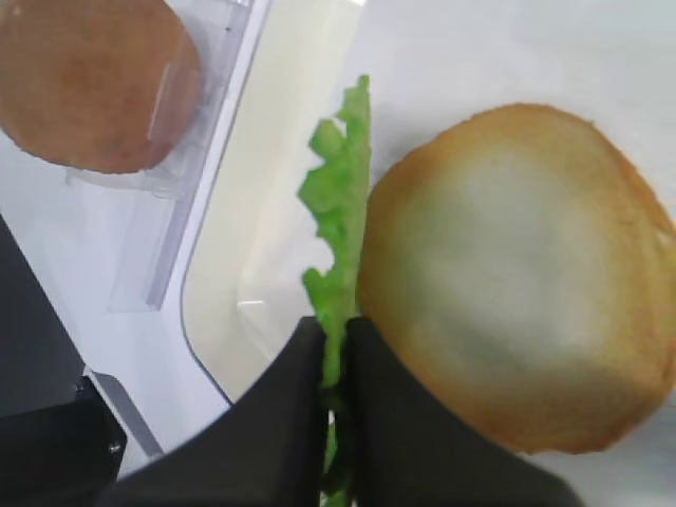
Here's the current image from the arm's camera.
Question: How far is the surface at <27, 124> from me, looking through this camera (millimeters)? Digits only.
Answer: 228

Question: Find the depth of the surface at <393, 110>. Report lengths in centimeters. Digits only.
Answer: 18.6

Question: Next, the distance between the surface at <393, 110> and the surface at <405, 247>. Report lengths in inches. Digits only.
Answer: 2.2

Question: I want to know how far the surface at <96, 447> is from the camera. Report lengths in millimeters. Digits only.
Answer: 383

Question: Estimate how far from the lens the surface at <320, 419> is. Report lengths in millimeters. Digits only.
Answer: 99

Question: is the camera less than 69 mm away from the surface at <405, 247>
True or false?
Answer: False

